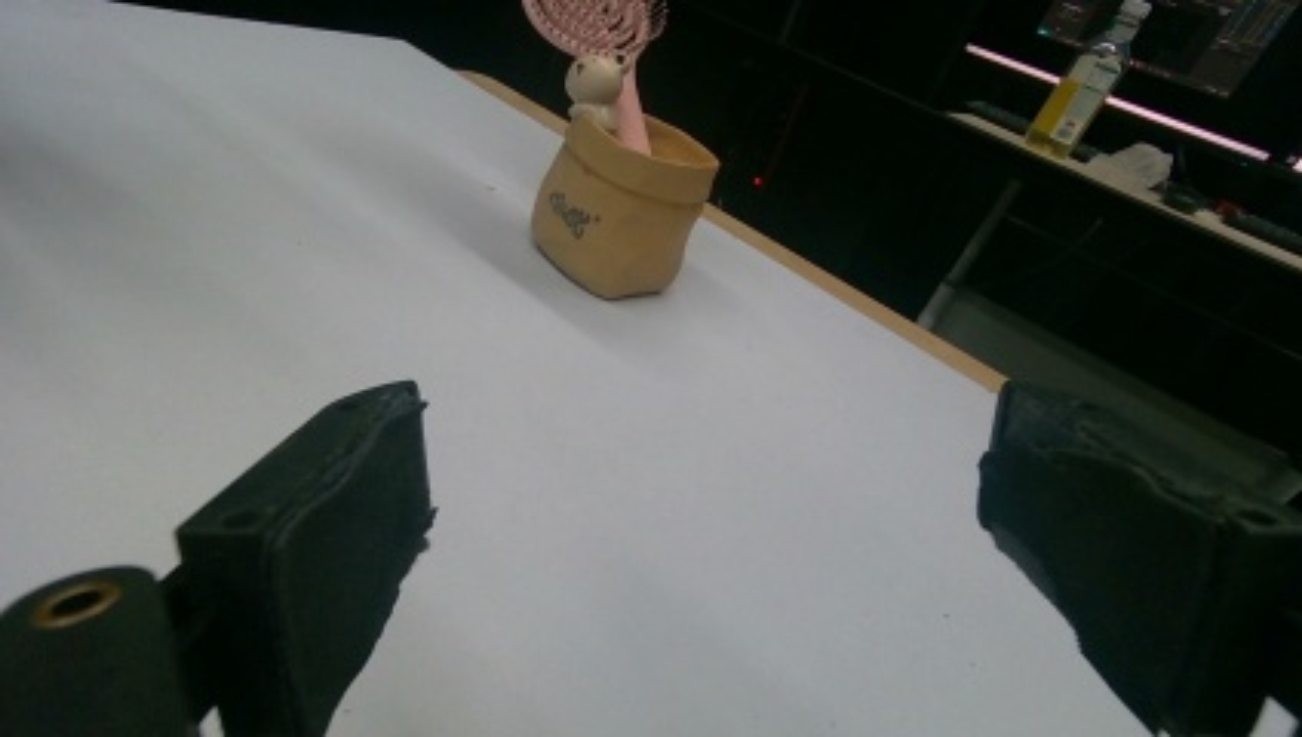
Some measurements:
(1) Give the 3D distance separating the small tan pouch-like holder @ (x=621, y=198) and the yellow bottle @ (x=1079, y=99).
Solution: 1.143 m.
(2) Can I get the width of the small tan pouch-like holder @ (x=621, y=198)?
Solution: 0.078 m.
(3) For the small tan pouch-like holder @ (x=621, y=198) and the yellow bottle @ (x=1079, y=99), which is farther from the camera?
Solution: The yellow bottle.
